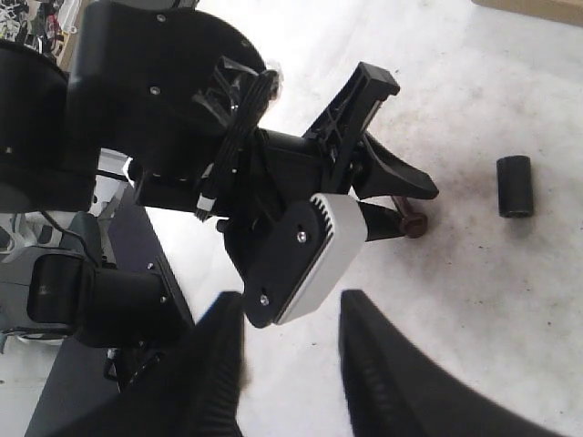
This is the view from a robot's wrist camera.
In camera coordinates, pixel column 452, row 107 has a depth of 31.6 cm.
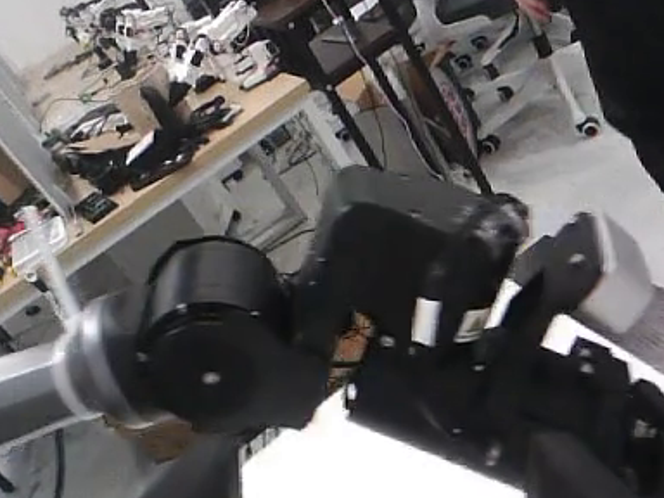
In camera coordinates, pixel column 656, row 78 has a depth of 131.4 cm.
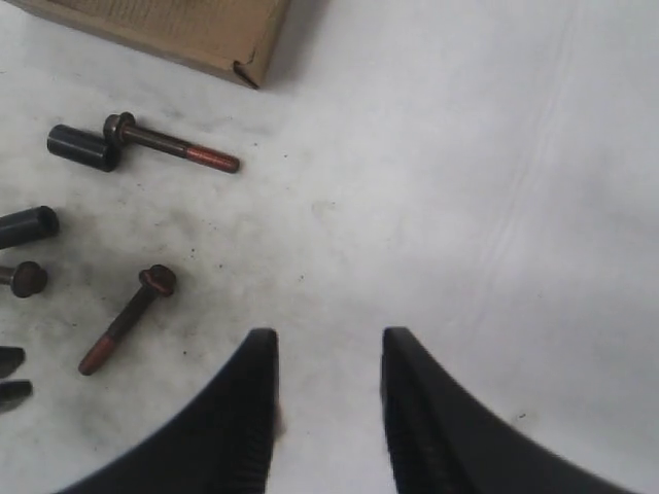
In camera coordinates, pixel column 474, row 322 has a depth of 26.2 cm.
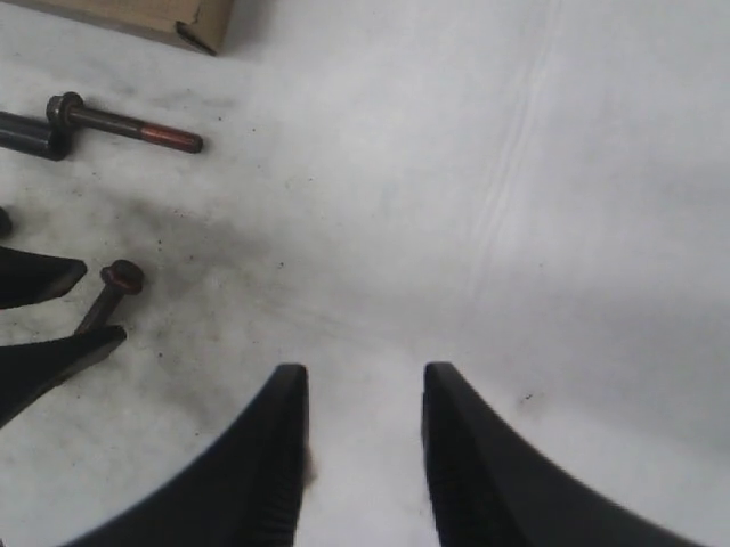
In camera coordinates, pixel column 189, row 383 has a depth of 28.2 cm.
